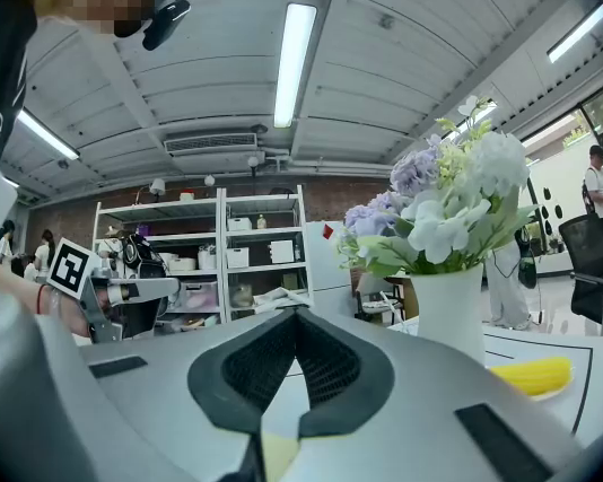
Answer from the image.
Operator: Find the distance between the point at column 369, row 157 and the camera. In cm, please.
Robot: I'd estimate 304.4 centimetres.
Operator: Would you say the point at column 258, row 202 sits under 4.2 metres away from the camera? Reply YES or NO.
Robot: YES
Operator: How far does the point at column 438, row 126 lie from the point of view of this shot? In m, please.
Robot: Its depth is about 2.019 metres.
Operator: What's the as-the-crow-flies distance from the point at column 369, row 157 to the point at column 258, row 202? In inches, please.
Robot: Close to 96.1 inches.
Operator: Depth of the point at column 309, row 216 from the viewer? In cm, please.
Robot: Roughly 280.0 centimetres.
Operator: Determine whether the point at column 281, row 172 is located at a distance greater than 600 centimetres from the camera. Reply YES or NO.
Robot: NO
